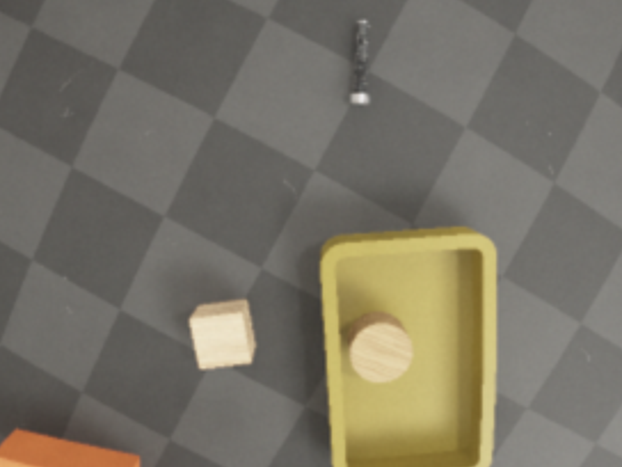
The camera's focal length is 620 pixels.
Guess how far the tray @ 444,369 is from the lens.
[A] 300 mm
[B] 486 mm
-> A
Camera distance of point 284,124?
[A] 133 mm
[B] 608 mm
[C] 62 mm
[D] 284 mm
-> D
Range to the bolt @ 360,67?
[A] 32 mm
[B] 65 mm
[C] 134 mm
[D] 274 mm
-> D
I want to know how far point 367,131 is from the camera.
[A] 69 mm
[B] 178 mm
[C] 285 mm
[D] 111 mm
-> C
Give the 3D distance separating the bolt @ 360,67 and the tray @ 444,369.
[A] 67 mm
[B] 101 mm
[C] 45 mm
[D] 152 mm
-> D
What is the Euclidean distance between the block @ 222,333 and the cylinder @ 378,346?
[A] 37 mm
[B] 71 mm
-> B
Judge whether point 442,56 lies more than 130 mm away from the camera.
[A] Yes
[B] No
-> A
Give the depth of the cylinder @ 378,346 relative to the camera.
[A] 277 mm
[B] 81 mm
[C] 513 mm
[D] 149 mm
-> A
